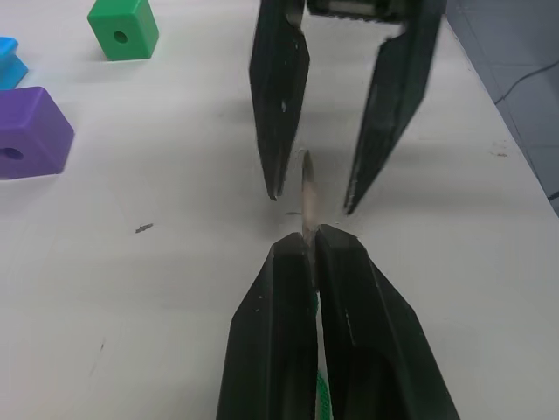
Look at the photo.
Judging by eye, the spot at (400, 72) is 9.5 cm from the camera.
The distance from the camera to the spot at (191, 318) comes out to 11.5 cm.
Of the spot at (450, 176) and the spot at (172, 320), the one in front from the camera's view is the spot at (172, 320).
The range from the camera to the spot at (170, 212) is 14.2 cm.
